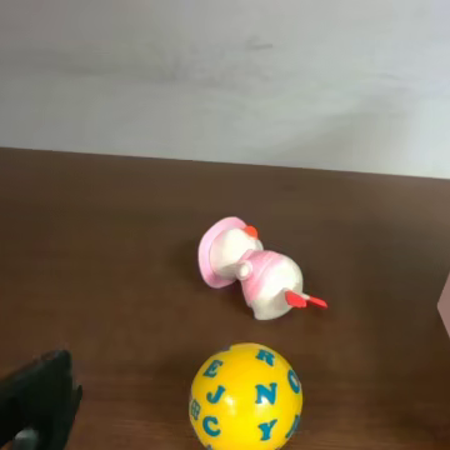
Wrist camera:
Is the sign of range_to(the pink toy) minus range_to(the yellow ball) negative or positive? positive
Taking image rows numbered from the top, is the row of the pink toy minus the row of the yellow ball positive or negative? negative
